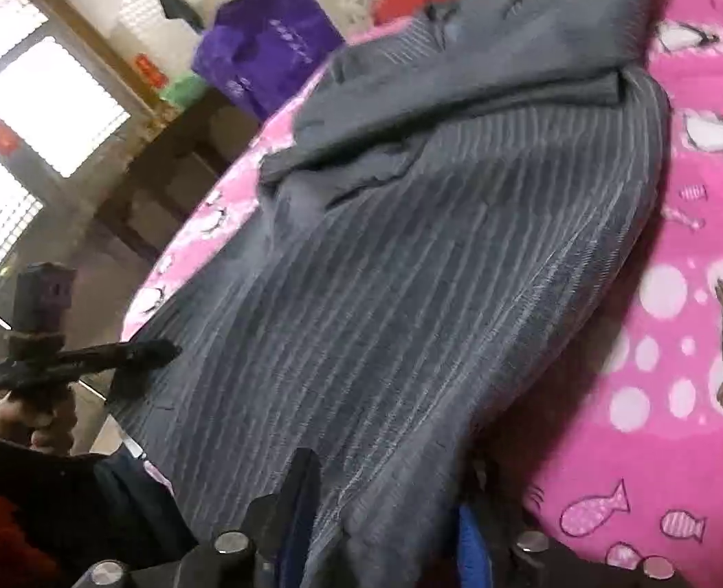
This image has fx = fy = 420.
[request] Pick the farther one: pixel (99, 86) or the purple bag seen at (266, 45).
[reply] Pixel (99, 86).
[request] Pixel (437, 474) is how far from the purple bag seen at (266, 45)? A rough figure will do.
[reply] 1.0 meters.
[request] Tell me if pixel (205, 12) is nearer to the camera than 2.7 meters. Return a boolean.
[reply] True
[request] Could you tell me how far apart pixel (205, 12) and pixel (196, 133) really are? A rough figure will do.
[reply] 0.7 meters.
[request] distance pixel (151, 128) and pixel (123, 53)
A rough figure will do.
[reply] 0.9 meters.
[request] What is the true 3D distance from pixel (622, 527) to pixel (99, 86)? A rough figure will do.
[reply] 3.0 meters.
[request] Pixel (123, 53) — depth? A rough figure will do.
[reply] 2.1 meters.
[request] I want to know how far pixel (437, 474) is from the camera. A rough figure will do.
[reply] 0.1 meters.
